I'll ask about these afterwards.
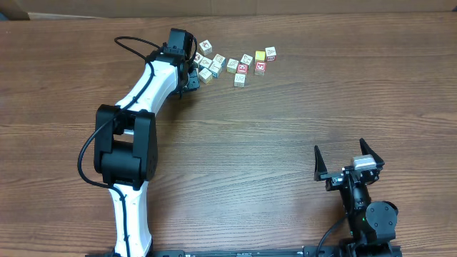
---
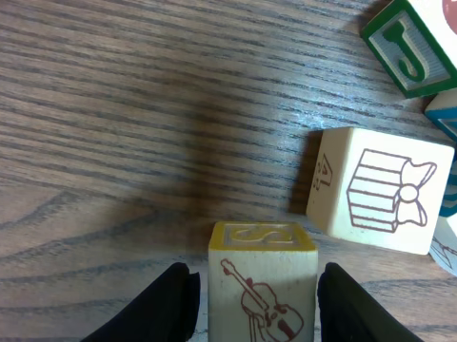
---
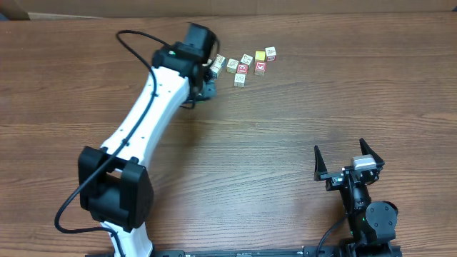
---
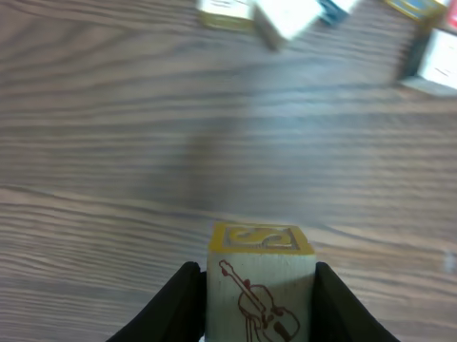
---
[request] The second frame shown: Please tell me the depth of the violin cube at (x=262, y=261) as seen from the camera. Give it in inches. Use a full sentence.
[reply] The violin cube at (x=262, y=261) appears at a camera distance of 3.2 in.
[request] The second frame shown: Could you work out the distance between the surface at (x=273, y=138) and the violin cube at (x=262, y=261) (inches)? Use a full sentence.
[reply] As the crow flies, the surface at (x=273, y=138) to the violin cube at (x=262, y=261) is 1.8 in.
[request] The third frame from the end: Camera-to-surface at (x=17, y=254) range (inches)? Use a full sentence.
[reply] Seen from the camera, the surface at (x=17, y=254) lies at a depth of 4.6 in.
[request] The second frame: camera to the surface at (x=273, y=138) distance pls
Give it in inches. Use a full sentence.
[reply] The z-distance from the camera to the surface at (x=273, y=138) is 4.3 in.
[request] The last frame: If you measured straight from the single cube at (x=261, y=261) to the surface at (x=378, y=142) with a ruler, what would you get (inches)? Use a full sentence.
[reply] The Euclidean distance from the single cube at (x=261, y=261) to the surface at (x=378, y=142) measures 7.0 in.
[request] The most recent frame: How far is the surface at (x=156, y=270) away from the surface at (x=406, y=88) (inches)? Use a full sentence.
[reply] Measured point to point, the surface at (x=156, y=270) and the surface at (x=406, y=88) are 9.0 in apart.
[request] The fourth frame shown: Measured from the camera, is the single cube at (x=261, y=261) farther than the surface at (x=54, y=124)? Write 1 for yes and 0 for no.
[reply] 0
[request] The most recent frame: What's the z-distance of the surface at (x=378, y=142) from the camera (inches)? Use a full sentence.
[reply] The photo places the surface at (x=378, y=142) at a depth of 8.6 in.
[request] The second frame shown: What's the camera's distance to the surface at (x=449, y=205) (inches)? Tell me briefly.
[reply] The depth of the surface at (x=449, y=205) is 3.3 in.
